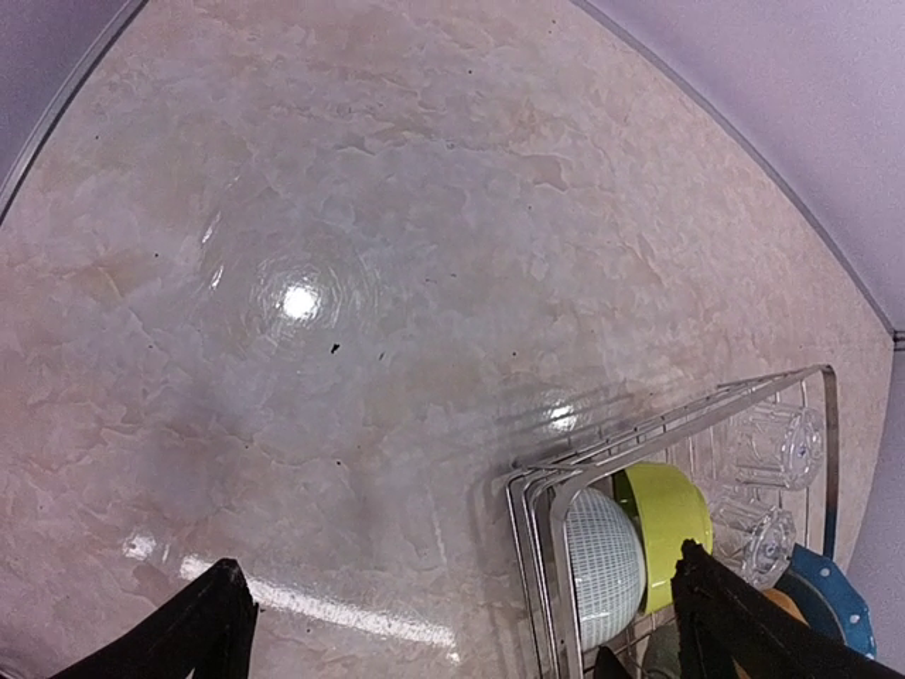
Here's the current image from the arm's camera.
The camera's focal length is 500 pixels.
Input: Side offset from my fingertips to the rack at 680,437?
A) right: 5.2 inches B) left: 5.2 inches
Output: A
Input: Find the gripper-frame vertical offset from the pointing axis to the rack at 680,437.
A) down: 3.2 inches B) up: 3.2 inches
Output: A
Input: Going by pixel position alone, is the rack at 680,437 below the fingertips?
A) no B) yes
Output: A
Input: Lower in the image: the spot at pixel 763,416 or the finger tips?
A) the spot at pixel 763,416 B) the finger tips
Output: B
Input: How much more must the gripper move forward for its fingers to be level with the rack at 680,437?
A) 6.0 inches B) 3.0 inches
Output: A
